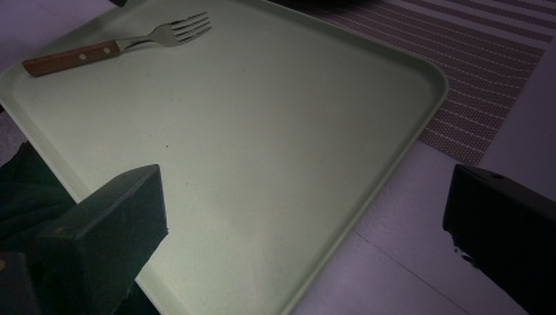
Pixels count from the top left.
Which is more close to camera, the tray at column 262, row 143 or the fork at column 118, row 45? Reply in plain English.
Comparing the tray at column 262, row 143 with the fork at column 118, row 45, the nearer to the camera is the tray.
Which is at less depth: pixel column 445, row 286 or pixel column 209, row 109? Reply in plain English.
Between pixel column 445, row 286 and pixel column 209, row 109, the one closer to the camera is pixel column 445, row 286.
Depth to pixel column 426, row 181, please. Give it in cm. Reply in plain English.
The camera sees pixel column 426, row 181 at a depth of 19.7 cm.
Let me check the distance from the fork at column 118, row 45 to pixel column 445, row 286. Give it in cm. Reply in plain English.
Going straight from the fork at column 118, row 45 to pixel column 445, row 286 covers 36.8 cm.
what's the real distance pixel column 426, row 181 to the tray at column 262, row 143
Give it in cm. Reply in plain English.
As the crow flies, pixel column 426, row 181 to the tray at column 262, row 143 is 12.2 cm.
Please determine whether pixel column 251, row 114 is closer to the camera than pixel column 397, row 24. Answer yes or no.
Yes.
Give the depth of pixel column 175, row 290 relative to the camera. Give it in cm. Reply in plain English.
The estimated depth of pixel column 175, row 290 from the camera is 17.2 cm.
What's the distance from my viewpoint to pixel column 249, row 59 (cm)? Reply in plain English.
Along the camera's viewing axis, pixel column 249, row 59 is 28.3 cm out.
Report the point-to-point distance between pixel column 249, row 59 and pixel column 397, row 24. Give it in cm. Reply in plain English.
Between pixel column 249, row 59 and pixel column 397, row 24, the distance is 15.6 cm.
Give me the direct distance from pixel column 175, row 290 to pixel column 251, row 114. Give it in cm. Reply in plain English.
The distance separating pixel column 175, row 290 and pixel column 251, row 114 is roughly 14.3 cm.
